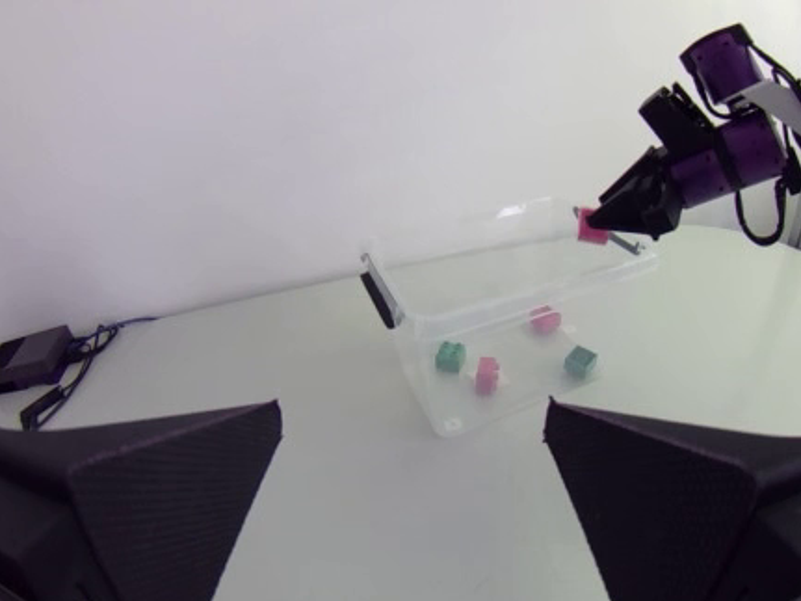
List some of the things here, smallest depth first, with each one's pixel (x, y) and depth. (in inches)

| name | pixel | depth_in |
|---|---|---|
| clear plastic bin | [482, 330] | 13.6 |
| green cube | [450, 356] | 14.2 |
| green cube | [580, 361] | 18.3 |

